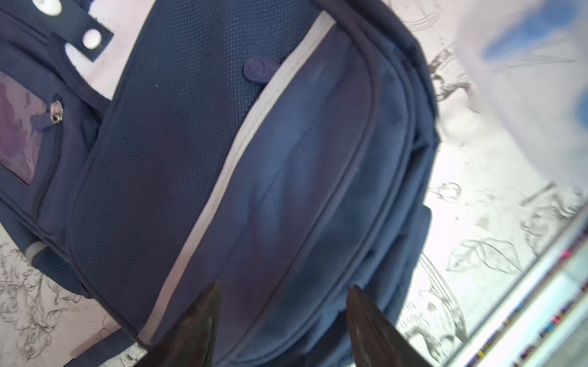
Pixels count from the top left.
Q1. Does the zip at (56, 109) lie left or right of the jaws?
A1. Left.

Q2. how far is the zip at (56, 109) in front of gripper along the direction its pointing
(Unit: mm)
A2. Approximately 111 millimeters.

